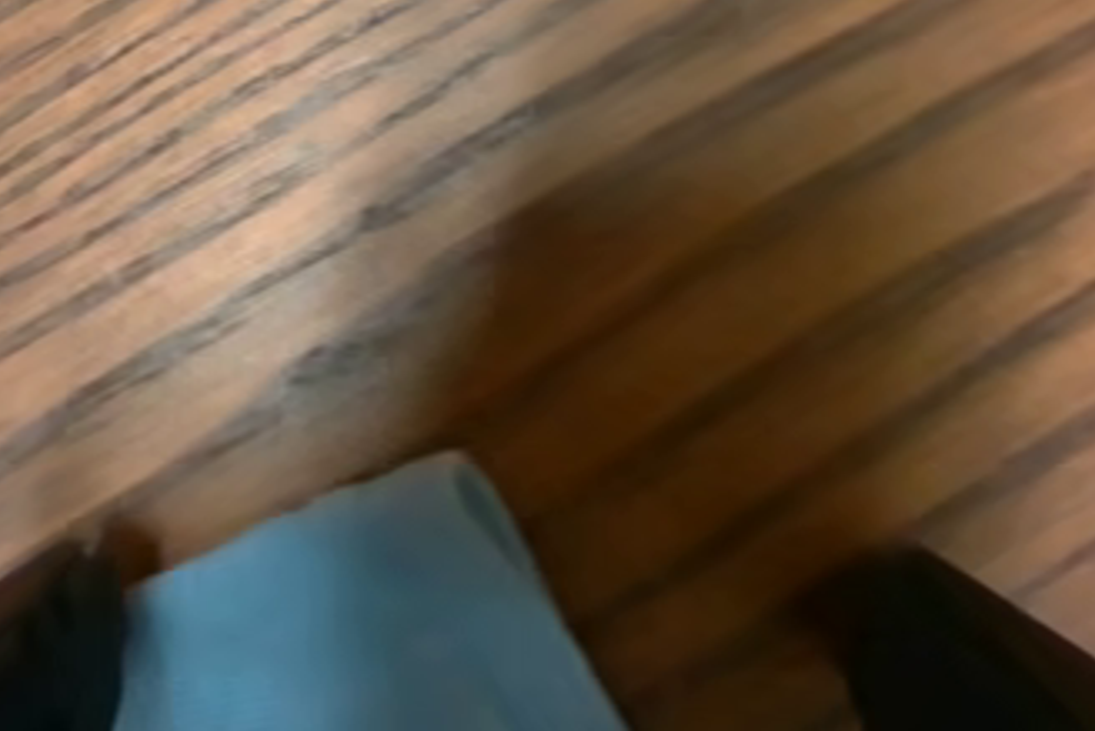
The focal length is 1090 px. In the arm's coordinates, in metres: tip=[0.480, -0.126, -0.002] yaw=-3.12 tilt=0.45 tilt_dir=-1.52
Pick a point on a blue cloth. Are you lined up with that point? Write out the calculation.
Blue cloth: at (355, 675)
Where the gripper would land: (483, 592)
Error right in the picture ~ -0.012 m
Error up in the picture ~ -0.008 m
Picture right, in the arm's axes = (cos(yaw), sin(yaw)) = (cos(-3.12), sin(-3.12)) = (-1.000, -0.022)
Picture up, in the arm's axes = (-sin(yaw), cos(yaw)) = (0.022, -1.000)
Move = error right * picture right + error up * picture up = -0.012 * (-1.000, -0.022) + (-0.008) * (0.022, -1.000) = (0.012, 0.008) m
New position = tip + move = (0.480, -0.126) + (0.012, 0.008) = (0.492, -0.118) m
Length of the move = sqrt(0.012**2 + 0.008**2) = 0.014 m
Lined up (within 0.02 m)? 0.014 < 0.02, so yes
